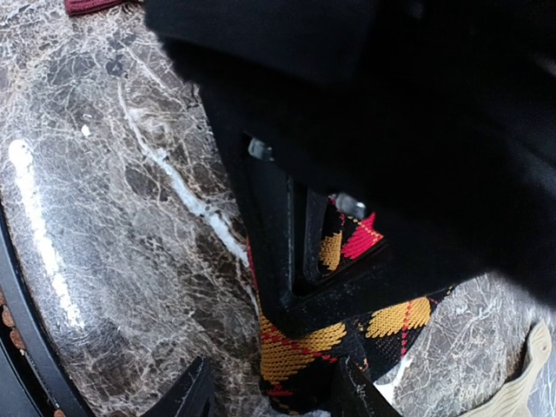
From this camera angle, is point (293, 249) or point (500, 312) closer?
point (293, 249)

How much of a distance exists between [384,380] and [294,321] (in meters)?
0.09

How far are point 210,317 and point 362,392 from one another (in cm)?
6.1

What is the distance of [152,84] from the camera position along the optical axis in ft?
0.35

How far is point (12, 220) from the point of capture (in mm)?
78

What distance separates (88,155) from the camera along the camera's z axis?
9.3 cm

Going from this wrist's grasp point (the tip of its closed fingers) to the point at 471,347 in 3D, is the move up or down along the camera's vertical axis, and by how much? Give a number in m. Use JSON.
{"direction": "down", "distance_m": 0.050}

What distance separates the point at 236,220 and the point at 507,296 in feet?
0.83

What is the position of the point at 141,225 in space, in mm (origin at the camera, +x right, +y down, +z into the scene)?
(-45, 6, 98)

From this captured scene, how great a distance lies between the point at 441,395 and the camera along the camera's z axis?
0.15 meters

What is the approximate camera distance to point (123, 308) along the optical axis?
91 millimetres

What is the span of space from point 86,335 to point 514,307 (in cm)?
32.5

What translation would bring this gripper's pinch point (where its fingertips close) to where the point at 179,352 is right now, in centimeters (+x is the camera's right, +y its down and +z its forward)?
(-3.3, 0.0, 0.2)

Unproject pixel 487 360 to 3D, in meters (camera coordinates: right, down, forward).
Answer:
(0.178, 0.124, 0.176)

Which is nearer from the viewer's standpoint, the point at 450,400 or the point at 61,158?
the point at 61,158

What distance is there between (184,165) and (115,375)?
0.08 metres

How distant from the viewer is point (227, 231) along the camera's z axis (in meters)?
0.11

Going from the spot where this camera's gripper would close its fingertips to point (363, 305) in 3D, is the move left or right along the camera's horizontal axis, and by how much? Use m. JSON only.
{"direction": "right", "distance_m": 0.021}

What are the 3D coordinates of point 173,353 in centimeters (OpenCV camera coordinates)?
(-3.5, 5.2, 9.5)

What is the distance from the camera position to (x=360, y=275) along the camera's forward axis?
59mm

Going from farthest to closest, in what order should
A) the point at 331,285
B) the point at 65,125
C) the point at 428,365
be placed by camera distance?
the point at 428,365 → the point at 65,125 → the point at 331,285

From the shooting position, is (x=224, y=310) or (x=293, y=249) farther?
(x=224, y=310)

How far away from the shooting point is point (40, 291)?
79 millimetres

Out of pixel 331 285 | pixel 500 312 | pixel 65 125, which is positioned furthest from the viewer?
pixel 500 312

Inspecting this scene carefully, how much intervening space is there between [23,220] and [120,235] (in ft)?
0.12

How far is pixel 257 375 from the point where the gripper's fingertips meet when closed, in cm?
2.0

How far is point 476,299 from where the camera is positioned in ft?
0.57
